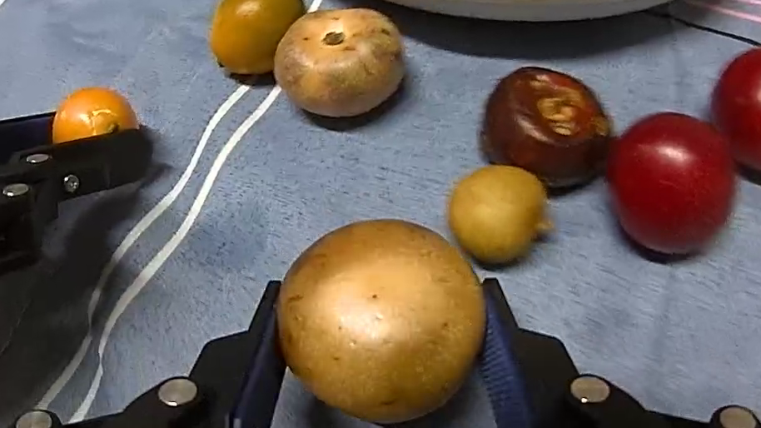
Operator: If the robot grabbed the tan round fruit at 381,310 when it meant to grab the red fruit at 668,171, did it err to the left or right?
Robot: left
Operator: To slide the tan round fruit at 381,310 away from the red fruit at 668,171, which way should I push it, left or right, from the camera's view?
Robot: left
